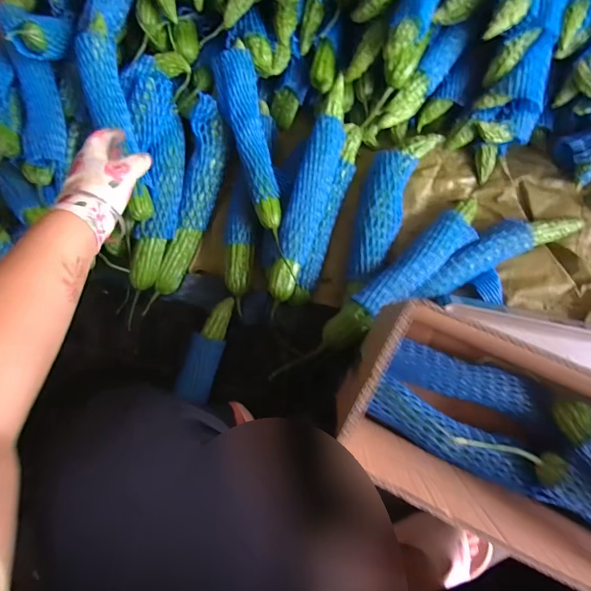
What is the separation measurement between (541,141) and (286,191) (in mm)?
444

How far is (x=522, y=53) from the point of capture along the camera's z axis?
0.515 meters

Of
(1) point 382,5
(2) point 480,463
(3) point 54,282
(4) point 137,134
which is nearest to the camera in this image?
(3) point 54,282

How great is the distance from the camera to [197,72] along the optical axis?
1.914ft

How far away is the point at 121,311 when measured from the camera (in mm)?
639

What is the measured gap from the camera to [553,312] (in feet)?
1.984

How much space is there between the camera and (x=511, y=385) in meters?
0.438

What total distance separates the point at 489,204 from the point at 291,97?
1.298ft

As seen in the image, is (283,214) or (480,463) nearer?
(480,463)

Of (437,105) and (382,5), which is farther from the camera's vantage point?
(437,105)

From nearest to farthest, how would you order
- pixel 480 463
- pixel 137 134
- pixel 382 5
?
pixel 480 463 < pixel 382 5 < pixel 137 134

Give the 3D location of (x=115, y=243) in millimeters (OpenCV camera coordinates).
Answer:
(-313, -91, 620)

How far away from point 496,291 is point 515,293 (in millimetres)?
32

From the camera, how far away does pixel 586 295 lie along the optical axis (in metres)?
0.585

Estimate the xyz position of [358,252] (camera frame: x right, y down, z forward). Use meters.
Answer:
(0.104, -0.072, 0.590)

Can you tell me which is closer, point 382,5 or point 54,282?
point 54,282

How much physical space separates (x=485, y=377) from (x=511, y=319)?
137 mm

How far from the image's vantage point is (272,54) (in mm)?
570

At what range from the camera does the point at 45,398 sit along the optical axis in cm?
57.9

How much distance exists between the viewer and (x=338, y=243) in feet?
2.108

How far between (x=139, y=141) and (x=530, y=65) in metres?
0.603

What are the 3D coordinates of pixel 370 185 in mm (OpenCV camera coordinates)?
(129, -189, 610)

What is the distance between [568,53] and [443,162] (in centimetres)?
21.5
